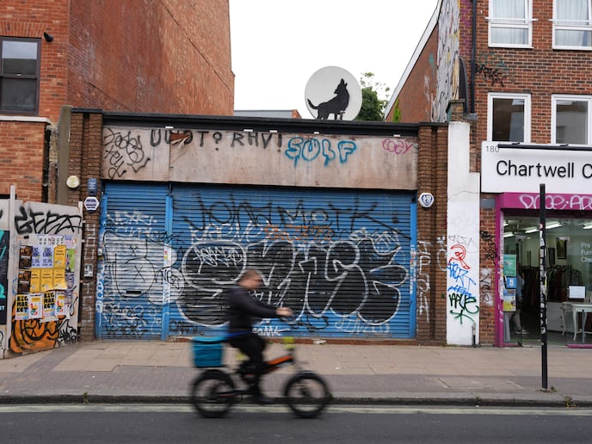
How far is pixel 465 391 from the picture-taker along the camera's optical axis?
29.6 ft

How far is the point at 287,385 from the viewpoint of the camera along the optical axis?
7434 millimetres

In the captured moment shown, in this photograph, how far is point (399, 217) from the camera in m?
13.0

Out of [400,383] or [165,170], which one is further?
[165,170]

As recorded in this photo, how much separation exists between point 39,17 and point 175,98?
8.62m

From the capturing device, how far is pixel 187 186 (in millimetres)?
12692

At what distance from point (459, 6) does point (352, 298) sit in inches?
263

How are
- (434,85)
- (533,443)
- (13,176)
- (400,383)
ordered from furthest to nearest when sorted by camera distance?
(434,85), (13,176), (400,383), (533,443)

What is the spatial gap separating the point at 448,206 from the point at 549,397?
498 centimetres

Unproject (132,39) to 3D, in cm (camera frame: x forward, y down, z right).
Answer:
(1673, -486, -433)

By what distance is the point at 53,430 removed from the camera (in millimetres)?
6887

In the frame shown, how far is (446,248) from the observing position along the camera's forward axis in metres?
12.8

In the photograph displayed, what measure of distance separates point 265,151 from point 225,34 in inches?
695

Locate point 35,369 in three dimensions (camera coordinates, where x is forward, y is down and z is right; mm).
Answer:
(9695, 2277, -4015)

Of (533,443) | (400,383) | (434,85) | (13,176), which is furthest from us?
(434,85)

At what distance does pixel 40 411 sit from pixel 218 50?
71.3ft

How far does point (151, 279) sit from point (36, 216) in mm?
2537

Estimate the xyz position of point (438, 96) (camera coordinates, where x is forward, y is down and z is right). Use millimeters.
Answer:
(16466, -3255, 3702)

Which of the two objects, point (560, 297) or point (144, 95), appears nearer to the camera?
point (560, 297)

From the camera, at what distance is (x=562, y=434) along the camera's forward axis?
7.21m

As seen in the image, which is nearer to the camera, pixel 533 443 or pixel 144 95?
pixel 533 443

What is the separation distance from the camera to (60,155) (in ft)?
40.0

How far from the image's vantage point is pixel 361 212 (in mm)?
12939
